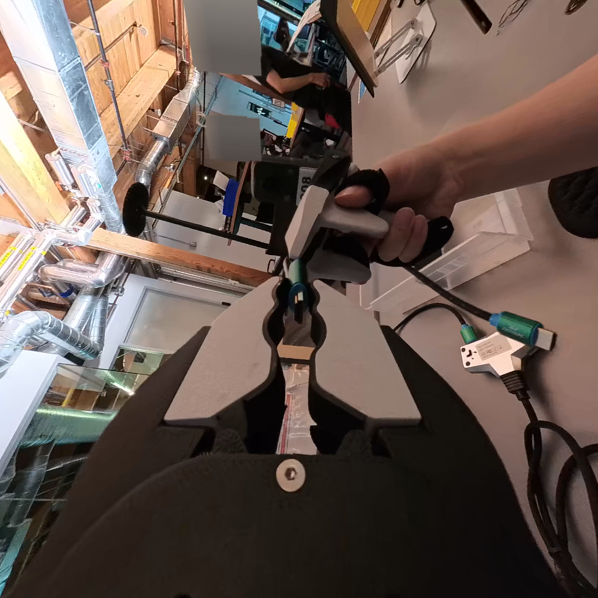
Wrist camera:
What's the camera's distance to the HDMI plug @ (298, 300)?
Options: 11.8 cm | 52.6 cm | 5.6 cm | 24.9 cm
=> 11.8 cm
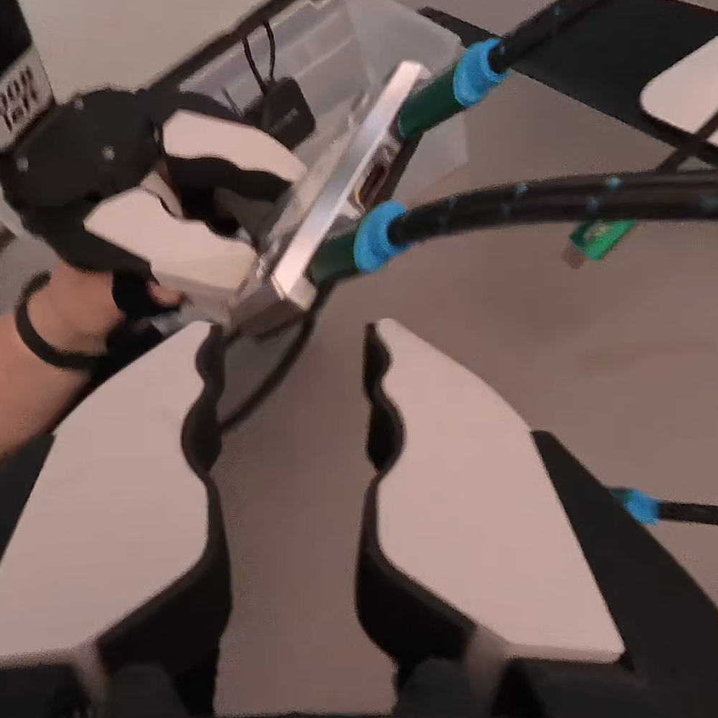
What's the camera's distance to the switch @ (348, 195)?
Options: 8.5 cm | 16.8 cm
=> 16.8 cm
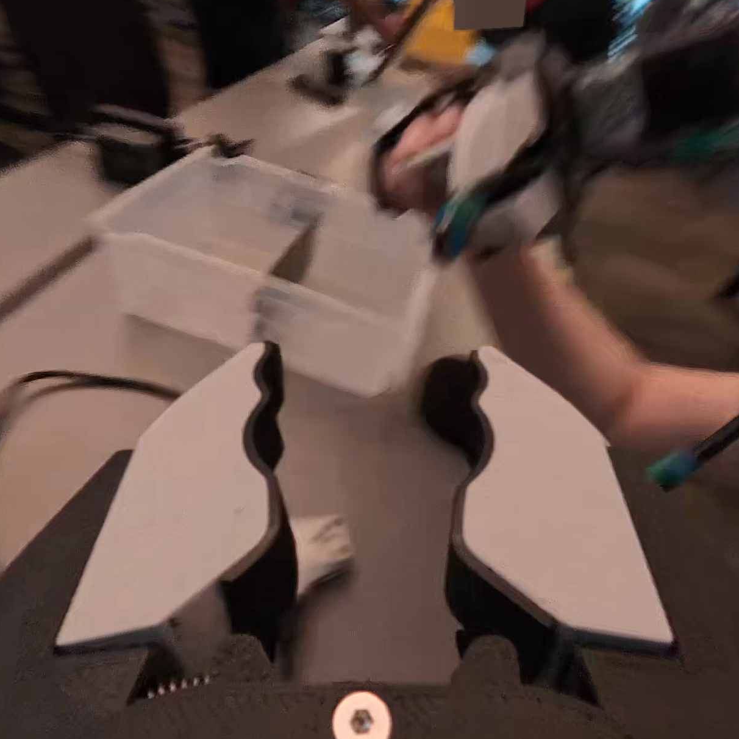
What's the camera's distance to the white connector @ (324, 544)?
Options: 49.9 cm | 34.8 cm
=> 34.8 cm
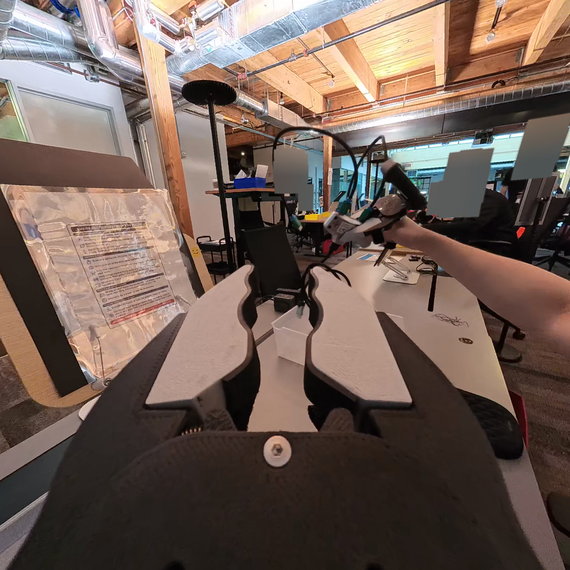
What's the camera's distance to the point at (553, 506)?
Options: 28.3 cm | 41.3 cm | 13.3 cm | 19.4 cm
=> 41.3 cm
